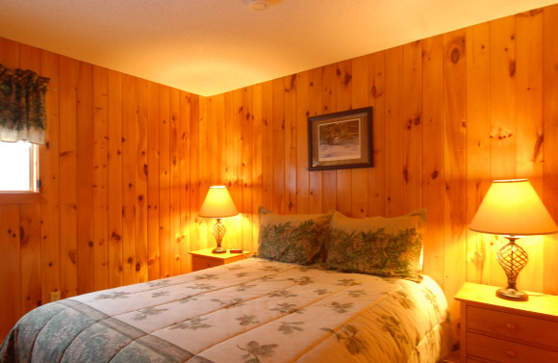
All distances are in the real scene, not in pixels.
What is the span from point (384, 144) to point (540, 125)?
0.94 meters

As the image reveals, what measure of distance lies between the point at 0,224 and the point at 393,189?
291 cm

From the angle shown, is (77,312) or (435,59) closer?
(77,312)

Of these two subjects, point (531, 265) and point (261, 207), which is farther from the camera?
point (261, 207)

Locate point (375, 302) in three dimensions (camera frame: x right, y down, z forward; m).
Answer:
(0.48, 0.61, 1.67)

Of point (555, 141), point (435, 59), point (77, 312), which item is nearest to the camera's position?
point (77, 312)

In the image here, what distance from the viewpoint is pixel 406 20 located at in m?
2.29

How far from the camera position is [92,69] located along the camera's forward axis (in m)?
2.78

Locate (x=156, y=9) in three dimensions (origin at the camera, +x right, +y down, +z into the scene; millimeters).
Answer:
(-765, -1058, 2027)

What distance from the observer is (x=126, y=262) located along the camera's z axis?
2.93 metres

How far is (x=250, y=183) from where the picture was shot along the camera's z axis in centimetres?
347

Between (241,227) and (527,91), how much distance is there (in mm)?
2570

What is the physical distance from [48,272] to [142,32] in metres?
1.96

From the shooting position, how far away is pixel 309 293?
180 cm

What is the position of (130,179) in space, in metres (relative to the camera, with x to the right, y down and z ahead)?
(-1.42, -0.01, 3.02)

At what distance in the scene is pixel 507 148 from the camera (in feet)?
7.35

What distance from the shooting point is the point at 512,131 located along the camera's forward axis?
2238 millimetres

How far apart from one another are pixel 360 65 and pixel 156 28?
1.62 meters

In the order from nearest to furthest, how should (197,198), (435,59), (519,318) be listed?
(519,318), (435,59), (197,198)

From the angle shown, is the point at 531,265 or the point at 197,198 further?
the point at 197,198

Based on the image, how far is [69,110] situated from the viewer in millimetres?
2619

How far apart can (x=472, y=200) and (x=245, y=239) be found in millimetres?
2066

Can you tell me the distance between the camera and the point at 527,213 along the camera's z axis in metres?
1.85
